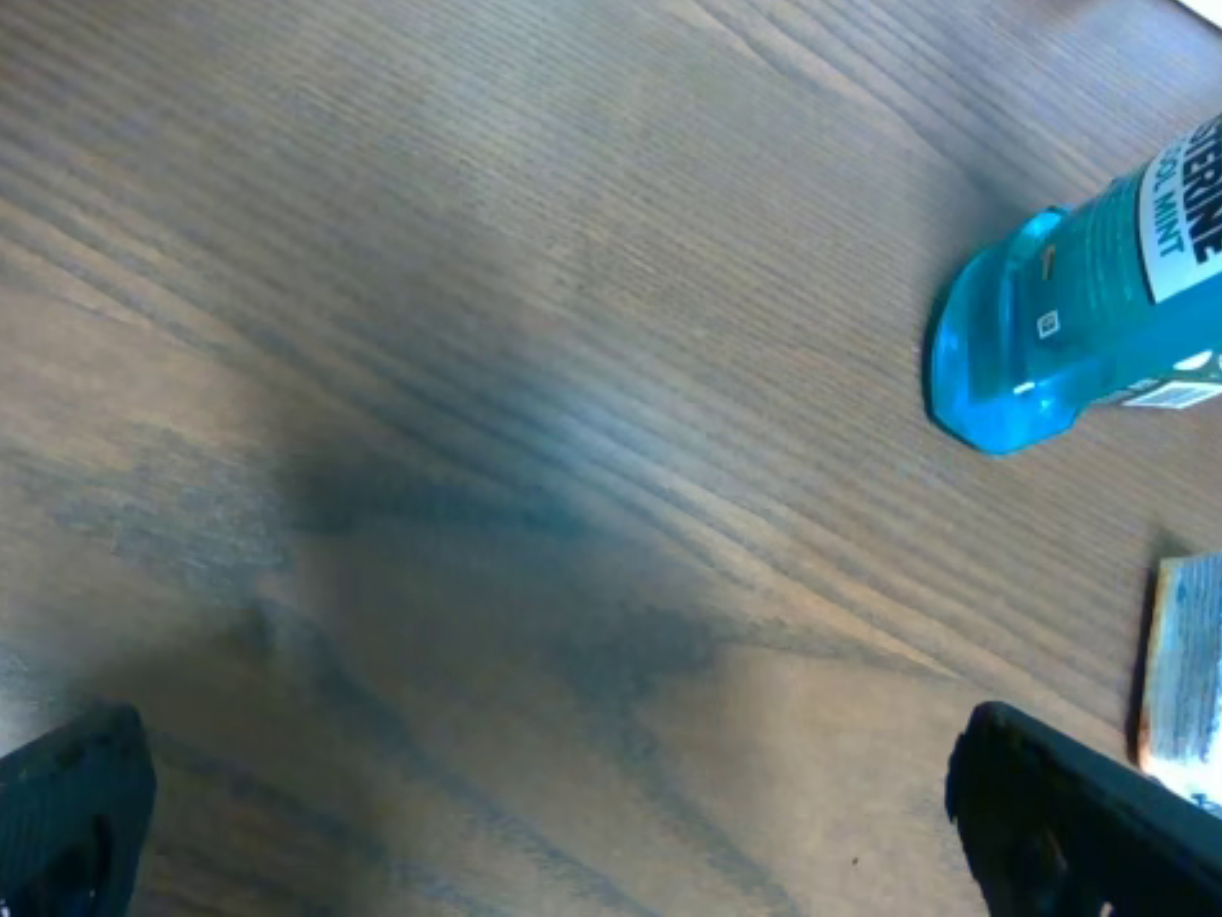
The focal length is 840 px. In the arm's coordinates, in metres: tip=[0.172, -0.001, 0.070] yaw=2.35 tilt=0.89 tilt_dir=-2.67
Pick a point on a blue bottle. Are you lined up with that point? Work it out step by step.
Blue bottle: pixel (1133, 278)
Where the gripper would land, going straight down: (396, 762)
Gap right in the picture ≈ 0.153 m
Gap up in the picture ≈ 0.108 m
Picture right, in the arm's axes = (cos(yaw), sin(yaw)) = (cos(2.35), sin(2.35)) = (-0.703, 0.711)
Picture up, in the arm's axes = (-sin(yaw), cos(yaw)) = (-0.711, -0.703)
Move = gap right × picture right + gap up × picture up = 0.153 × (-0.703, 0.711) + 0.108 × (-0.711, -0.703) = (-0.184, 0.033) m
Goal = tip + move = (0.172, -0.001) + (-0.184, 0.033) = (-0.012, 0.032) m
Distance to move = √((-0.184)² + 0.033²) = 0.187 m
Lined up (within 0.02 m)? 0.187 ≥ 0.02, so no
